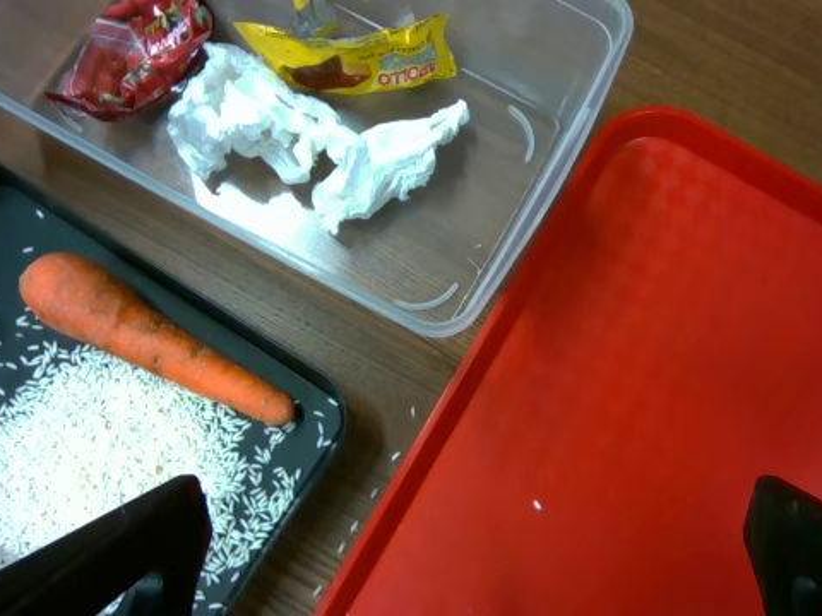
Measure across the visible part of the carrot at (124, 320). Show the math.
Actual span: about 14.7 cm
Opposite edges: (27, 272), (293, 405)
Span in pixels = sqrt((293 - 27)^2 + (405 - 272)^2) = 297 px
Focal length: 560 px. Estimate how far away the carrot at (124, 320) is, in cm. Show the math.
Depth = focal length * actual span / span in pixels = 560 * 14.7 / 297 = 27.7 cm
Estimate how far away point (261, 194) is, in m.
0.328
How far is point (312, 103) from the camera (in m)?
0.306
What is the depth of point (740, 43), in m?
0.374
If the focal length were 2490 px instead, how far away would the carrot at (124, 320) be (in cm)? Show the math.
Depth = focal length * actual span / span in pixels = 2490 * 14.7 / 297 = 123.2 cm
